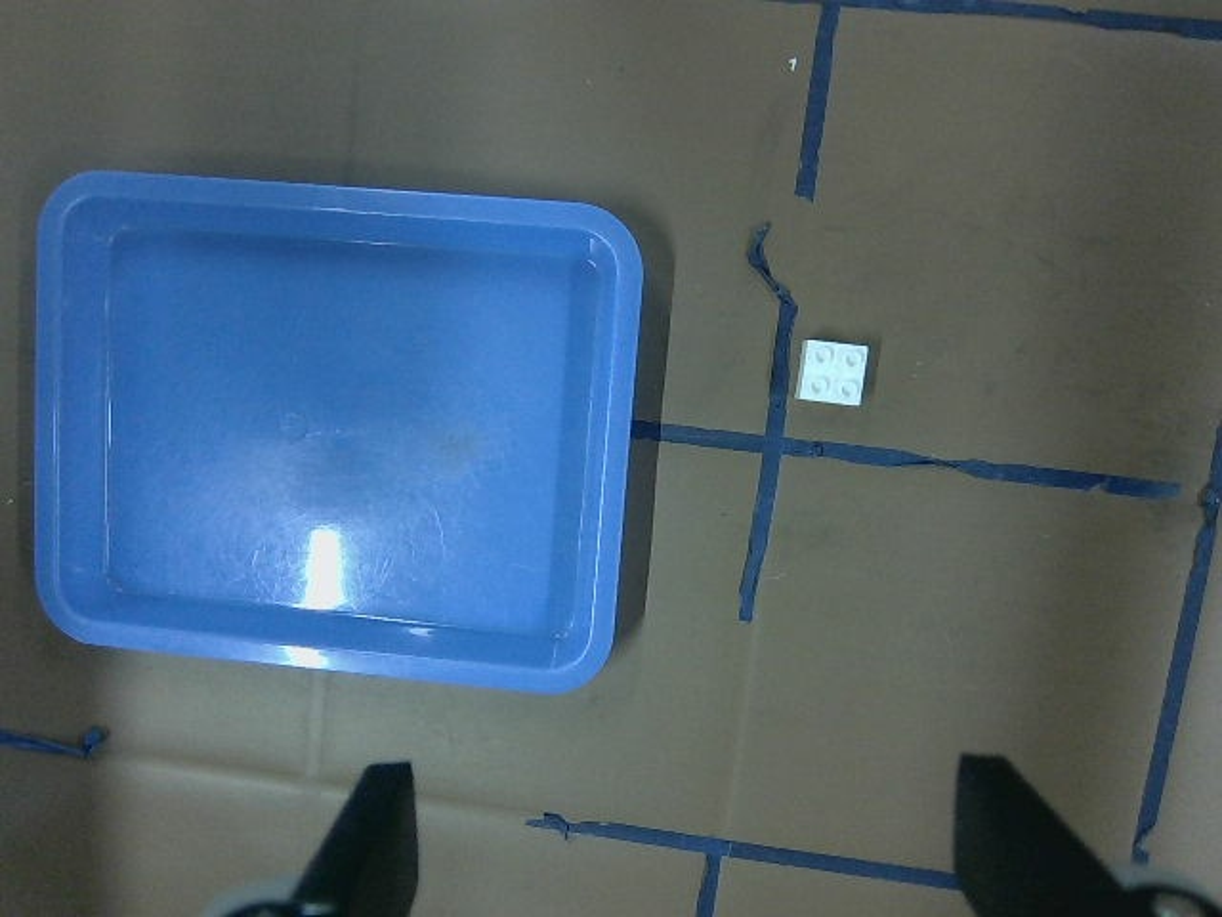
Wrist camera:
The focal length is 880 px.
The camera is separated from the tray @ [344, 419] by 0.51 m.
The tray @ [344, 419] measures 0.34 m across.
